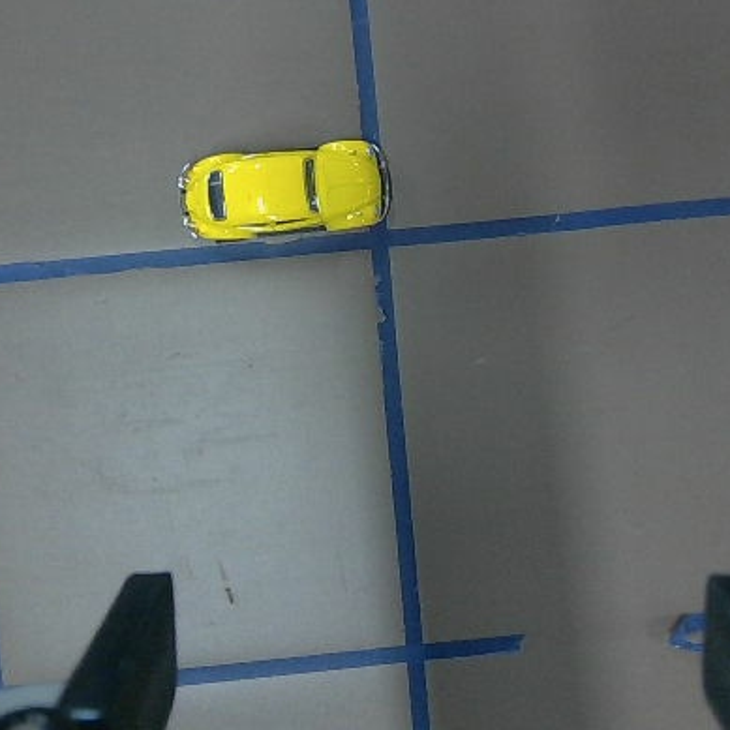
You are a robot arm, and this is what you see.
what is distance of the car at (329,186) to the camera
46.0 cm.

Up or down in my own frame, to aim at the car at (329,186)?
Direction: up.

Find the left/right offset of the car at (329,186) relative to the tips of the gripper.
Close to 3.4 cm left.

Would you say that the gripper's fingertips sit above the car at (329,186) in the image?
No.

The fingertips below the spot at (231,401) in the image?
Yes.

